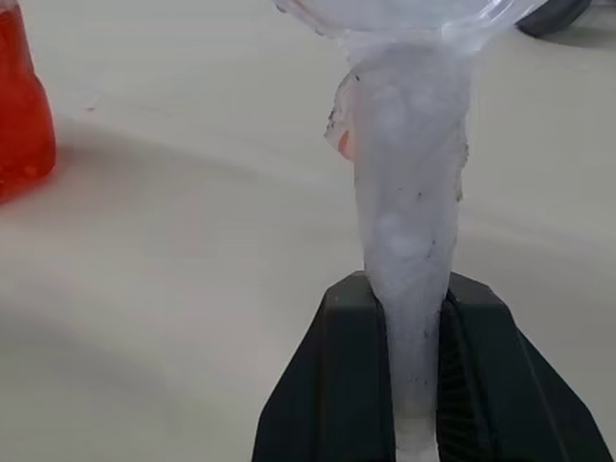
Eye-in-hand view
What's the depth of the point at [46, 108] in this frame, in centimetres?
25.1 cm
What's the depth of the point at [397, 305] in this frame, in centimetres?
7.8 cm
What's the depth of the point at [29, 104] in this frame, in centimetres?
23.8 cm
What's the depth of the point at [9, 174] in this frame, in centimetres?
23.4 cm
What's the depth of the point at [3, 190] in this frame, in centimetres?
23.4 cm
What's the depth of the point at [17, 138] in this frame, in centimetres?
23.4 cm
